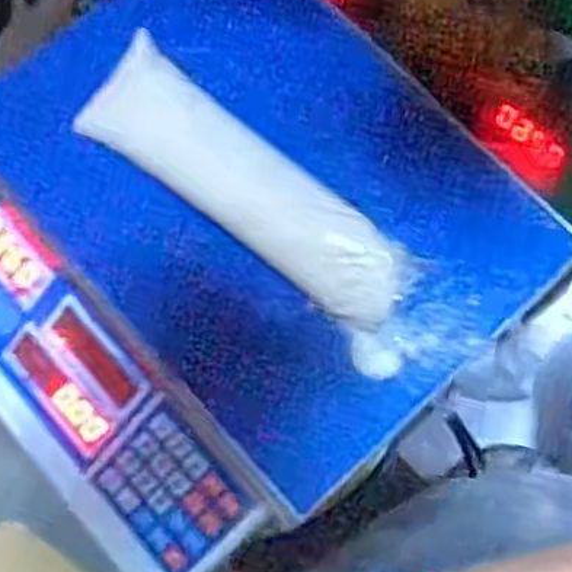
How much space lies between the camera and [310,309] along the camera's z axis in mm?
484

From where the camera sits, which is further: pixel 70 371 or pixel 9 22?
pixel 9 22

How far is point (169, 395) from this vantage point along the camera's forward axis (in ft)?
1.609

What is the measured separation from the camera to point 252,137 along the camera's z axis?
1.632 ft

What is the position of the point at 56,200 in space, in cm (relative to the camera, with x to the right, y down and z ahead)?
(-13.2, -4.9, 50.2)

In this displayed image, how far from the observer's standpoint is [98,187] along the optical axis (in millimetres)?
498

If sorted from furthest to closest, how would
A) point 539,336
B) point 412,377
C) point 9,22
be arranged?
point 539,336, point 9,22, point 412,377

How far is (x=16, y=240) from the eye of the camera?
1.682 feet

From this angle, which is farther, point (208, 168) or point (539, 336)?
point (539, 336)

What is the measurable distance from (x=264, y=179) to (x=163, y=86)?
0.255 ft

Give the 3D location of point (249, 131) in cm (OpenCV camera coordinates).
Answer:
(-2.1, -8.8, 49.8)

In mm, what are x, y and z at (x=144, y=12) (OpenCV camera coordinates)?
(-80, -156, 495)

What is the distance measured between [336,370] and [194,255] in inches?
4.00

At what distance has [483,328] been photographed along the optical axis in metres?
0.481

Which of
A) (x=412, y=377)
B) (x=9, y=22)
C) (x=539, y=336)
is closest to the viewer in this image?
(x=412, y=377)

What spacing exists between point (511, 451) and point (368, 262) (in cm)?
44.8

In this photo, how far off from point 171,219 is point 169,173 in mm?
26

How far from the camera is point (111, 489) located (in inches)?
20.20

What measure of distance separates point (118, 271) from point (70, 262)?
0.030 metres

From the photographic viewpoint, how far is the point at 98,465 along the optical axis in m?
0.516

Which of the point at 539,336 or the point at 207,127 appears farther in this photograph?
the point at 539,336

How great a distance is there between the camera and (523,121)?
561mm

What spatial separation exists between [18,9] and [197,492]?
459mm
